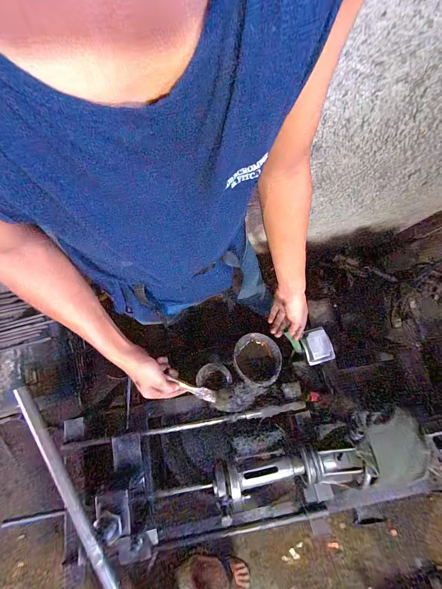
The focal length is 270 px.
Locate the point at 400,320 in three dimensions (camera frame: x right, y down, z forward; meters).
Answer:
(0.855, 0.122, 1.285)

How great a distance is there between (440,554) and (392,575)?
0.210 metres

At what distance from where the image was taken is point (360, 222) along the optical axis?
123.2 cm

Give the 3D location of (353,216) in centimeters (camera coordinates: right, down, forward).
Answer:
(57.0, -33.7, 116.1)

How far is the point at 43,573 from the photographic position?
1.089m

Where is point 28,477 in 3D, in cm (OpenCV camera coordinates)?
(-83.0, 79.1, 116.7)

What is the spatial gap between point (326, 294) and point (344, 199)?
0.494 meters

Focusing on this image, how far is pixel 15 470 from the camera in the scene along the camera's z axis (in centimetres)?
115.7

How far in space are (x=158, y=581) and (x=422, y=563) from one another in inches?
41.03

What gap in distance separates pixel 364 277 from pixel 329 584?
4.198ft

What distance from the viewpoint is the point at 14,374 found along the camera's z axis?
2.974 feet

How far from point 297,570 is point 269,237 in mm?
1351

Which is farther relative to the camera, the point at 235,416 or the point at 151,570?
the point at 151,570

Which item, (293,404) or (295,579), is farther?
(295,579)

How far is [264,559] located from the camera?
1.098 m

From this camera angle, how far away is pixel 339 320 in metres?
1.302

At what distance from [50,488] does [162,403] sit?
952 mm

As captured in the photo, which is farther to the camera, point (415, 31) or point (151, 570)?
point (151, 570)

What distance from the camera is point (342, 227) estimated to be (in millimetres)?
1241

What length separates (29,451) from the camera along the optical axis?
1.223 m

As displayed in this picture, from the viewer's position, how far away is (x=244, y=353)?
2.195 feet
